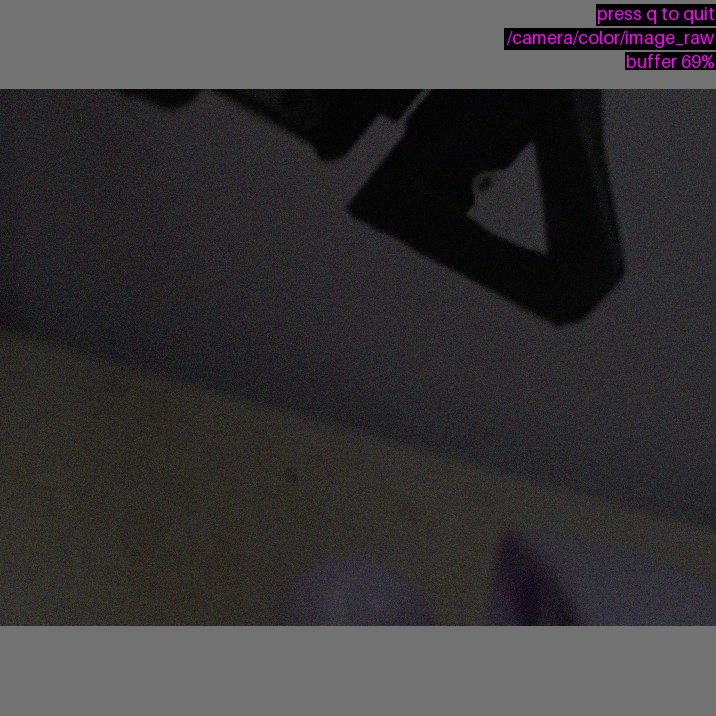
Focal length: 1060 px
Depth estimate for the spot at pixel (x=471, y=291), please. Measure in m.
0.798 m
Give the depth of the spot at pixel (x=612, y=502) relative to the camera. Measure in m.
0.900 m
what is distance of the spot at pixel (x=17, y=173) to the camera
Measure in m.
0.710 m
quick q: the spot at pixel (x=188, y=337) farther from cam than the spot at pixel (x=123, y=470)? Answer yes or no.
Yes
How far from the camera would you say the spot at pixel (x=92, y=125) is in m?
0.704 m
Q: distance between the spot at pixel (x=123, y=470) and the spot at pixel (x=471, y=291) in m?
0.314 m
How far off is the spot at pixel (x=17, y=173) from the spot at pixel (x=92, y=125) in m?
0.063 m
